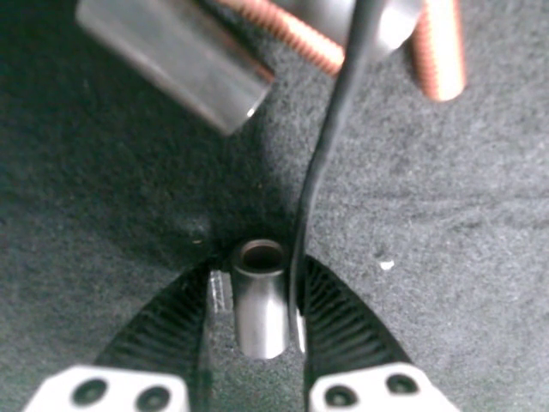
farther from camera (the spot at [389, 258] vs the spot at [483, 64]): The spot at [389, 258].
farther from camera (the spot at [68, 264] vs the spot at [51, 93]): The spot at [68, 264].
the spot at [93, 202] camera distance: 5.5 inches.
